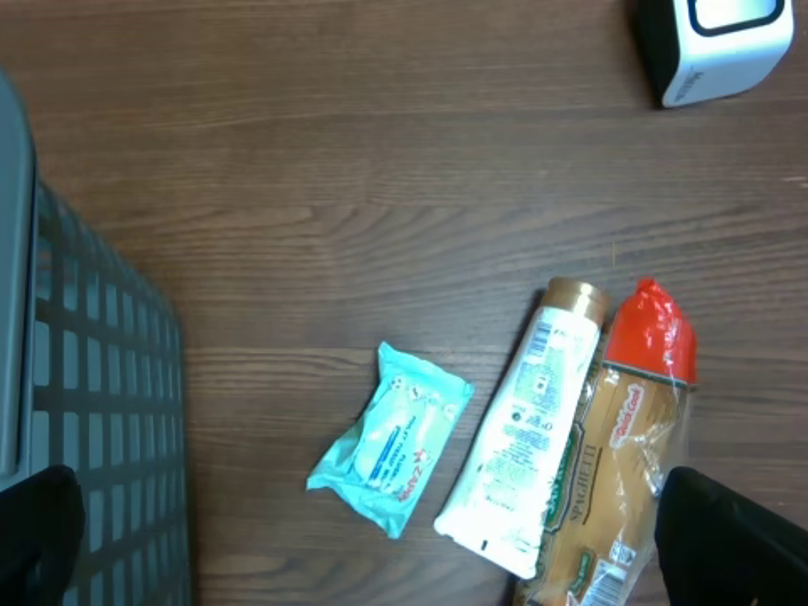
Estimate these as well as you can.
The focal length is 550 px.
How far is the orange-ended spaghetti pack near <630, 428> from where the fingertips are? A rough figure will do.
34 cm from the fingertips.
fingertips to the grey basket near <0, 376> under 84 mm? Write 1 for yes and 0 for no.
0
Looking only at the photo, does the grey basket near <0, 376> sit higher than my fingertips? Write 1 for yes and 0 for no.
1.
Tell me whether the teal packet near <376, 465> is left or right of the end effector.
It's right for the teal packet near <376, 465>.
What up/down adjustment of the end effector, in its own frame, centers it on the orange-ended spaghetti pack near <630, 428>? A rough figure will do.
The gripper should go 17 cm down.
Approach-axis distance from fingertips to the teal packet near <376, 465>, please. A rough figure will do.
Looks like 24 cm.
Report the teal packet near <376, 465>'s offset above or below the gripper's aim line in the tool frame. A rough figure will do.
Shift 21 cm down.
